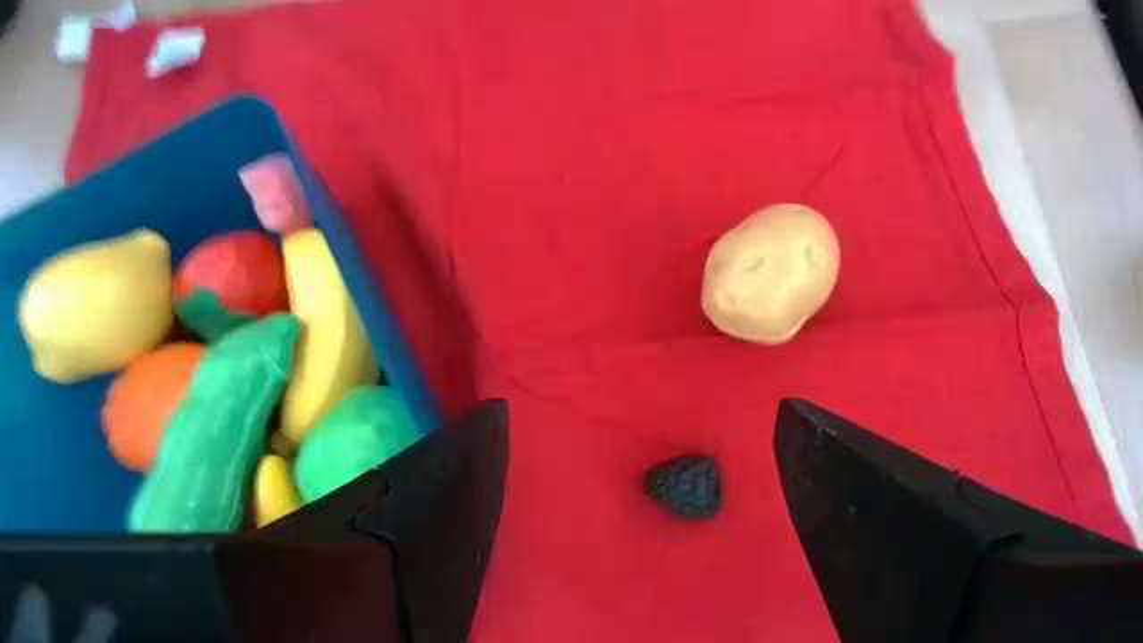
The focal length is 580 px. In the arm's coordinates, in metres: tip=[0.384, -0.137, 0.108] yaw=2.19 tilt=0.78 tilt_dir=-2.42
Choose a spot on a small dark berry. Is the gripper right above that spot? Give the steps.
Small dark berry: at (683, 483)
Where the gripper would land: (637, 505)
Gap right in the picture: about 0.016 m
Gap up in the picture: about 0.005 m
Picture right, in the arm's axes = (cos(yaw), sin(yaw)) = (cos(2.19), sin(2.19)) = (-0.580, 0.814)
Picture up, in the arm's axes = (-sin(yaw), cos(yaw)) = (-0.814, -0.580)
Move = gap right * picture right + gap up * picture up = 0.016 * (-0.580, 0.814) + 0.005 * (-0.814, -0.580) = (-0.013, 0.010) m
Goal = tip + move = (0.384, -0.137) + (-0.013, 0.010) = (0.371, -0.127) m
Length of the move = sqrt((-0.013)^2 + 0.010^2) = 0.016 m
Lined up (within 0.02 m)? 0.016 < 0.02, so yes
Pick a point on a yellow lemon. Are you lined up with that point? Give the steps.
Yellow lemon: at (95, 304)
Where the gripper would land: (637, 505)
Gap right in the picture: about -0.191 m
Gap up in the picture: about 0.066 m
Picture right, in the arm's axes = (cos(yaw), sin(yaw)) = (cos(2.19), sin(2.19)) = (-0.580, 0.814)
Picture up, in the arm's axes = (-sin(yaw), cos(yaw)) = (-0.814, -0.580)
Move = gap right * picture right + gap up * picture up = -0.191 * (-0.580, 0.814) + 0.066 * (-0.814, -0.580) = (0.057, -0.194) m
Goal = tip + move = (0.384, -0.137) + (0.057, -0.194) = (0.441, -0.331) m
Length of the move = sqrt(0.057^2 + (-0.194)^2) = 0.202 m
Lined up (within 0.02 m)? 0.202 >= 0.02, so no
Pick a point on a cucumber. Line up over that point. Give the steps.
Cucumber: at (224, 420)
Where the gripper would land: (637, 505)
Gap right in the picture: about -0.134 m
Gap up in the picture: about 0.023 m
Picture right, in the arm's axes = (cos(yaw), sin(yaw)) = (cos(2.19), sin(2.19)) = (-0.580, 0.814)
Picture up, in the arm's axes = (-sin(yaw), cos(yaw)) = (-0.814, -0.580)
Move = gap right * picture right + gap up * picture up = -0.134 * (-0.580, 0.814) + 0.023 * (-0.814, -0.580) = (0.059, -0.122) m
Goal = tip + move = (0.384, -0.137) + (0.059, -0.122) = (0.443, -0.259) m
Length of the move = sqrt(0.059^2 + (-0.122)^2) = 0.136 m
Lined up before moving (within 0.02 m)? 0.136 >= 0.02, so no
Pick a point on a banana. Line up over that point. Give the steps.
Banana: at (325, 349)
Where the gripper would land: (637, 505)
Gap right in the picture: about -0.112 m
Gap up in the picture: about 0.054 m
Picture right, in the arm's axes = (cos(yaw), sin(yaw)) = (cos(2.19), sin(2.19)) = (-0.580, 0.814)
Picture up, in the arm's axes = (-sin(yaw), cos(yaw)) = (-0.814, -0.580)
Move = gap right * picture right + gap up * picture up = -0.112 * (-0.580, 0.814) + 0.054 * (-0.814, -0.580) = (0.021, -0.122) m
Goal = tip + move = (0.384, -0.137) + (0.021, -0.122) = (0.405, -0.259) m
Length of the move = sqrt(0.021^2 + (-0.122)^2) = 0.124 m
Lined up before moving (within 0.02 m)? 0.124 >= 0.02, so no
